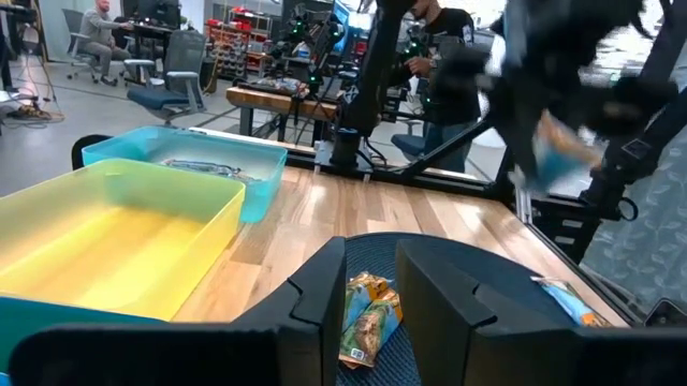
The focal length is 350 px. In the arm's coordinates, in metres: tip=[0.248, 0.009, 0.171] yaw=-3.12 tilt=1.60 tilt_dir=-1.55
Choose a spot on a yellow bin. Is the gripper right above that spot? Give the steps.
Yellow bin: at (118, 232)
Spot straight below the gripper: below the picture
Error right in the picture ≈ -0.272 m
Error up in the picture ≈ 0.296 m
Picture right, in the arm's axes = (cos(yaw), sin(yaw)) = (cos(-3.12), sin(-3.12)) = (-1.000, -0.022)
Picture up, in the arm's axes = (-sin(yaw), cos(yaw)) = (0.022, -1.000)
Move = error right · picture right + error up · picture up = -0.272 · (-1.000, -0.022) + 0.296 · (0.022, -1.000) = (0.279, -0.290) m
Goal = tip + move = (0.248, 0.009) + (0.279, -0.290) = (0.527, -0.281) m
Length of the move = √(0.279² + (-0.290)²) = 0.402 m
Lined up (within 0.02 m)? 0.402 ≥ 0.02, so no
